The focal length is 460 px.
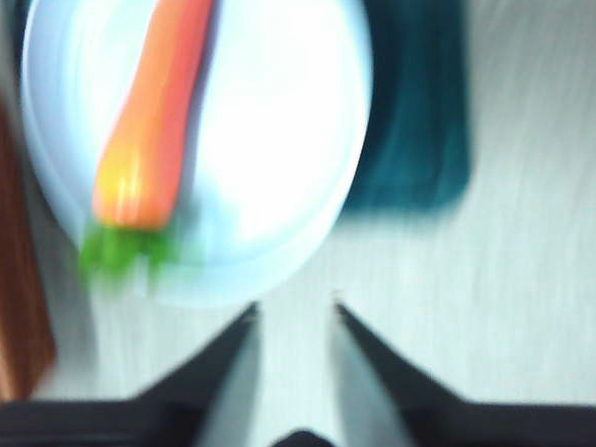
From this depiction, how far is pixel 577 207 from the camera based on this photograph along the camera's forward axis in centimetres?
18.7

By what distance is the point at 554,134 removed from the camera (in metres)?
0.184

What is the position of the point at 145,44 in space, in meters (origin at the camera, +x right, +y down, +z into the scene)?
(-0.070, -0.082, 0.210)

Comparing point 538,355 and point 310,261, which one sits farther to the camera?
point 310,261

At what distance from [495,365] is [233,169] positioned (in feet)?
0.524

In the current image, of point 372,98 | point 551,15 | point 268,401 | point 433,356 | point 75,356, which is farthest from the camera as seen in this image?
point 75,356

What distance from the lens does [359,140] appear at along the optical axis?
191 millimetres

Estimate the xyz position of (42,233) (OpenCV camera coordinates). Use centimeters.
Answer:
(-18.0, 0.7, 32.2)

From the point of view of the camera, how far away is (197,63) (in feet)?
0.717

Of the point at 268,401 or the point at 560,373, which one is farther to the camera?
the point at 268,401

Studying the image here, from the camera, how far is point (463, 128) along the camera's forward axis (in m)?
0.193

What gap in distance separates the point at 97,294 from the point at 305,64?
0.215 metres

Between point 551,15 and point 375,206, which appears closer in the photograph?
point 551,15

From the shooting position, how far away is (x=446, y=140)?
0.197m

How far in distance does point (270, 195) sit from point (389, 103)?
0.072m

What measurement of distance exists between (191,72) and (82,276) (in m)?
0.176

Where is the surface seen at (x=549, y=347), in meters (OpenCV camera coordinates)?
(0.113, 0.055, 0.206)

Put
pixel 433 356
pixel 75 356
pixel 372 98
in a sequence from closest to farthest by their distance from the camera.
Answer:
pixel 372 98 < pixel 433 356 < pixel 75 356

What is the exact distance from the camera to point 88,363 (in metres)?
0.337

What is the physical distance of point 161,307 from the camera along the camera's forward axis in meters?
0.295

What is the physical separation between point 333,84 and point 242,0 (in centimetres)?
6.1

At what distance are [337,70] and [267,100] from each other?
39 mm

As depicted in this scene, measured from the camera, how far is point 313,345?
0.839ft
